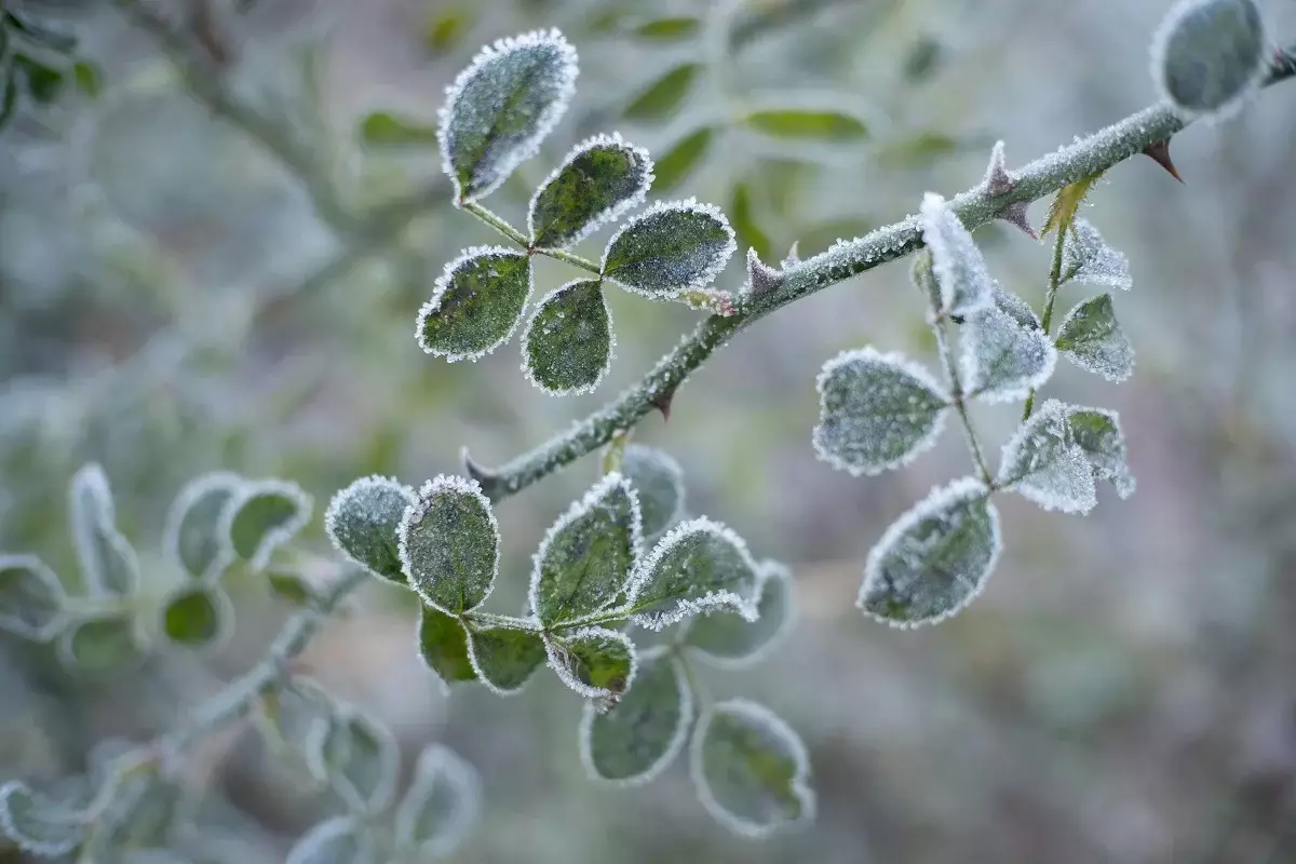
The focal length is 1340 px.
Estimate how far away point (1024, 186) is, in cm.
17.0
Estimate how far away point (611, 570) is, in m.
0.175
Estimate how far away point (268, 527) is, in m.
0.229
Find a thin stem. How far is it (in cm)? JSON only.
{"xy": [1050, 304], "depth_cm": 17.8}
